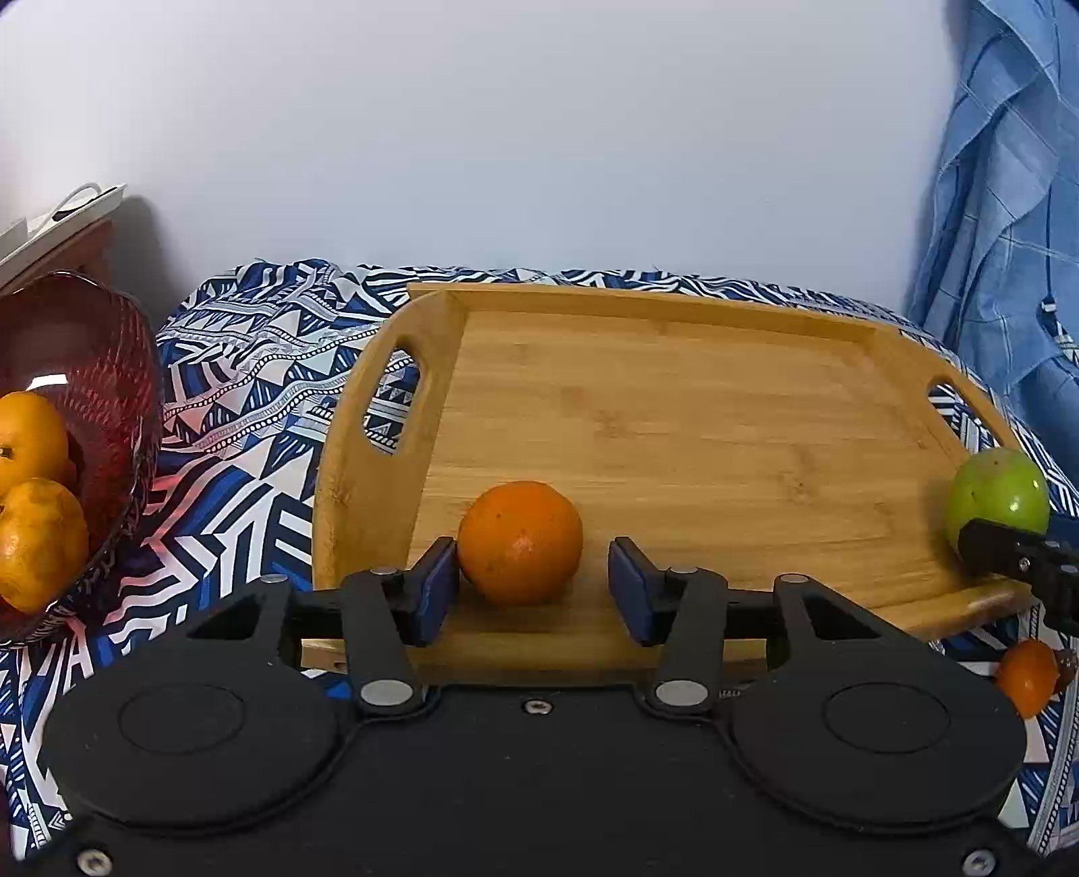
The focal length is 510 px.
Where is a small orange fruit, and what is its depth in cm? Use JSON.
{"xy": [518, 537], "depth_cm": 14.5}
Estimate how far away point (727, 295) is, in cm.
42.4
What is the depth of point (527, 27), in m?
0.341
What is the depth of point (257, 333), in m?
0.339
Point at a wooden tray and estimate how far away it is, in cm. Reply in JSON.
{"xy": [754, 442], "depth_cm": 23.2}
